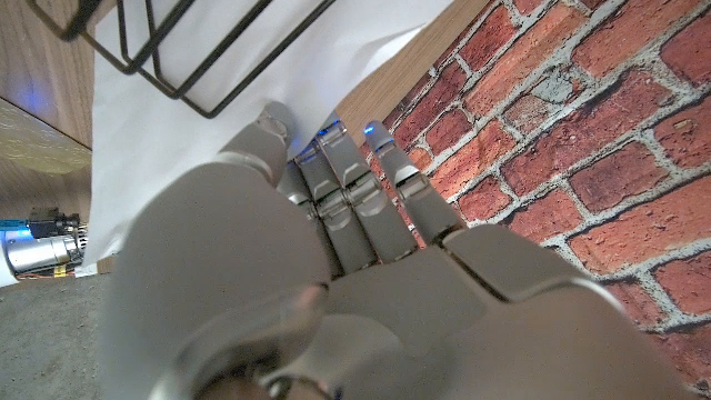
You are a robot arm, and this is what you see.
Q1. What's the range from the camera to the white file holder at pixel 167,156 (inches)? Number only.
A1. 5.8

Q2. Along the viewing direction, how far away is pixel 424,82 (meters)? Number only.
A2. 0.519

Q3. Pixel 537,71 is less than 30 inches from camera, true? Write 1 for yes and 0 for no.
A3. 1

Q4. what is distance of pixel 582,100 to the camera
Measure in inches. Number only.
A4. 13.6

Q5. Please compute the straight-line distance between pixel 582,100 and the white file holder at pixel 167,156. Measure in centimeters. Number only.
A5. 48.8

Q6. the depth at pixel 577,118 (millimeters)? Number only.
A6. 354

